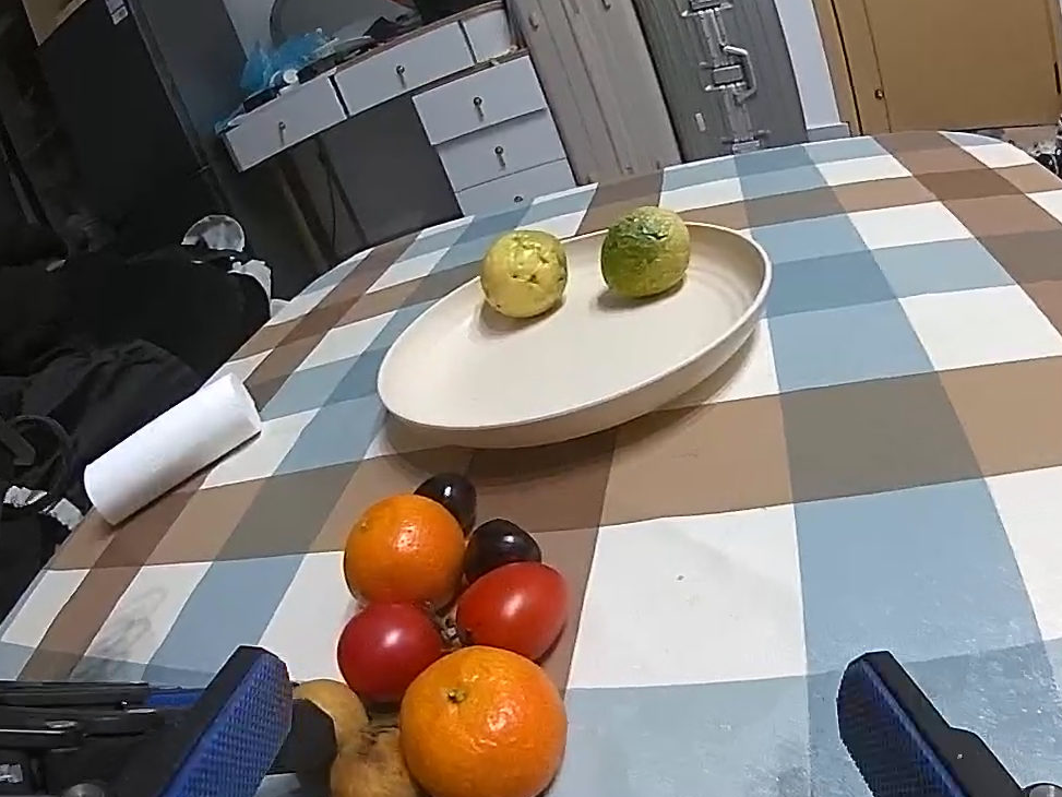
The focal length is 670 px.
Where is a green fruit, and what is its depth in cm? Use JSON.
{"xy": [644, 252], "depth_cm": 32.1}
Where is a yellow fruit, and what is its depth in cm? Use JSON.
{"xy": [524, 274], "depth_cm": 34.5}
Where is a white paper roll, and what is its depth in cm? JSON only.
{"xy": [172, 449], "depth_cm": 36.0}
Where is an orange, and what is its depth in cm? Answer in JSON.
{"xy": [486, 730], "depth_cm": 14.0}
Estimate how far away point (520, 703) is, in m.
0.14
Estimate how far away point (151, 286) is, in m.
0.75
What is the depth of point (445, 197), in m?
2.25
